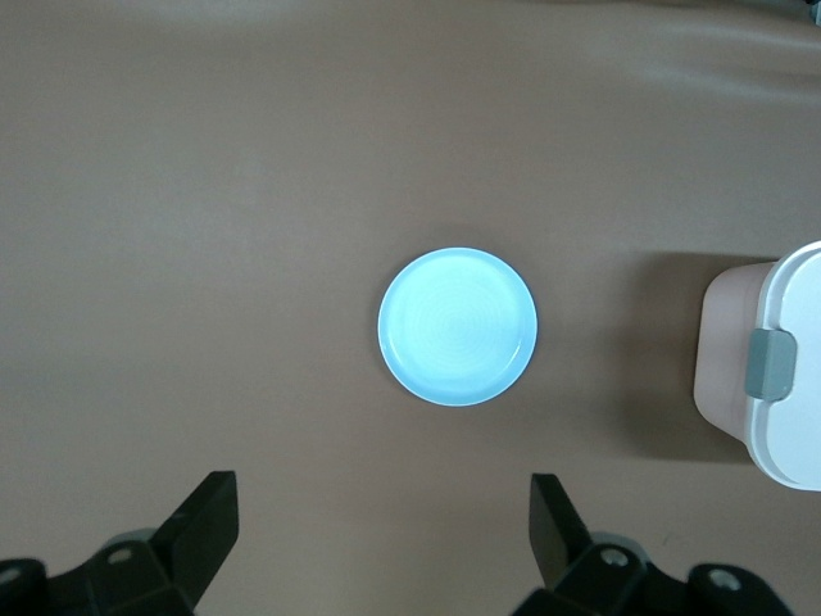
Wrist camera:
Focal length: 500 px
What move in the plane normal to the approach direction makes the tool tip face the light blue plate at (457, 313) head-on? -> 2.4 inches to the right / 0.9 inches up
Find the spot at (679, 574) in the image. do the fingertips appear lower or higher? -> higher
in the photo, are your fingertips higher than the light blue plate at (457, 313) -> no
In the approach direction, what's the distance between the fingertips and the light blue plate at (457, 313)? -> 17.1 inches
